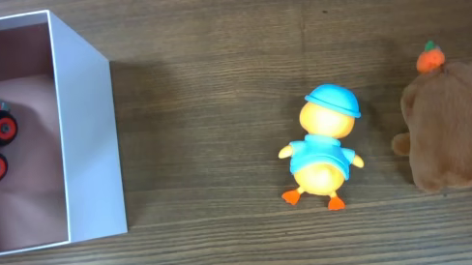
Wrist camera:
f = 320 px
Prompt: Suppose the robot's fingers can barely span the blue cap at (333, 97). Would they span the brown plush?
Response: no

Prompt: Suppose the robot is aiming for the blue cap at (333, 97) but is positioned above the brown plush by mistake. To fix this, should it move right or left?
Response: left

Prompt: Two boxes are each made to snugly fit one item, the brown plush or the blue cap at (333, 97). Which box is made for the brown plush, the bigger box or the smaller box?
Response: the bigger box

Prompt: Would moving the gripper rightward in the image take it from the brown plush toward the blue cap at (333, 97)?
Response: no

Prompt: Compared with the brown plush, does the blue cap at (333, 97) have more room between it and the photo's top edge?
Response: no

